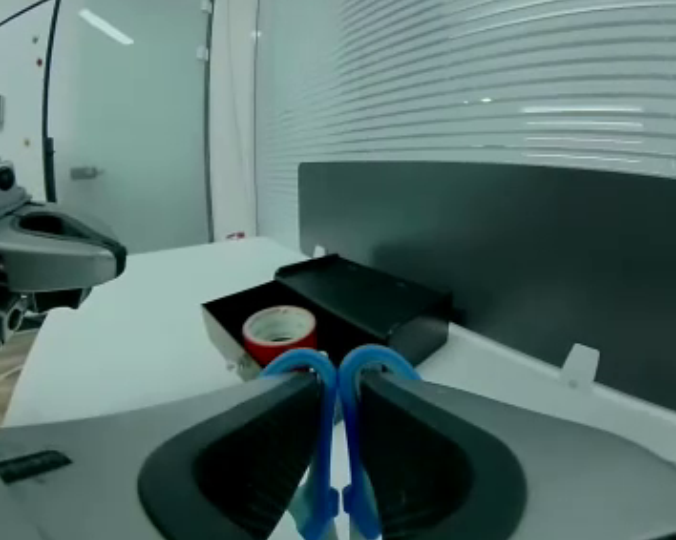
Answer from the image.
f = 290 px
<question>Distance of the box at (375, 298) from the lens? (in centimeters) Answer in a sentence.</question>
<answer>The distance from the camera to the box at (375, 298) is 39.0 cm.</answer>
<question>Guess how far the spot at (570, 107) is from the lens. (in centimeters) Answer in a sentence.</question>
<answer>The spot at (570, 107) lies at roughly 25.1 cm from the camera.</answer>
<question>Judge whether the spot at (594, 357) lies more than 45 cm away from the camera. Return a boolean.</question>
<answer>false</answer>
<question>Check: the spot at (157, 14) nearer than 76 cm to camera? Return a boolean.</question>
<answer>false</answer>
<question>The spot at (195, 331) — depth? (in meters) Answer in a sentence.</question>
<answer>Measured from the camera, the spot at (195, 331) is 0.429 m away.</answer>
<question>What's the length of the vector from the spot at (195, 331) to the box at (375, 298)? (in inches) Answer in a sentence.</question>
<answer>The real-world distance between the spot at (195, 331) and the box at (375, 298) is approximately 11.0 in.</answer>
